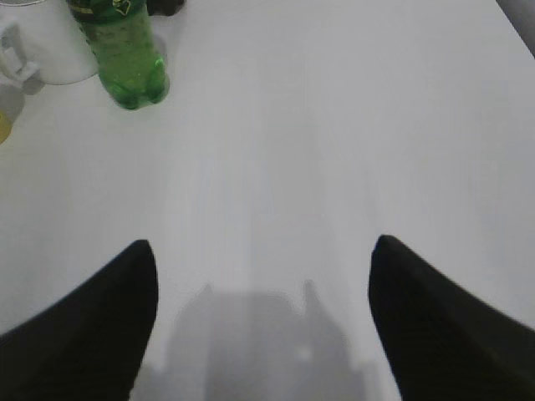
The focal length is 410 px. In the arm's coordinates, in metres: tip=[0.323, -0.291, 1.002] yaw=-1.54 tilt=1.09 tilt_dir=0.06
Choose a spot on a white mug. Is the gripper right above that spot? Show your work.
White mug: at (38, 46)
Spot straight below the gripper: (280, 393)
Offset right in the image: about -0.197 m
Offset up in the image: about 0.263 m
Image right, in the arm's axes = (cos(yaw), sin(yaw)) = (cos(-1.54), sin(-1.54)) = (0.031, -1.000)
Image up, in the arm's axes = (-sin(yaw), cos(yaw)) = (1.000, 0.031)
Move = offset right * image right + offset up * image up = -0.197 * (0.031, -1.000) + 0.263 * (1.000, 0.031) = (0.257, 0.205) m
Target = tip + move = (0.323, -0.291) + (0.257, 0.205) = (0.580, -0.086) m
Length of the move = sqrt(0.257^2 + 0.205^2) = 0.329 m
Lined up (within 0.02 m)? 0.329 >= 0.02, so no
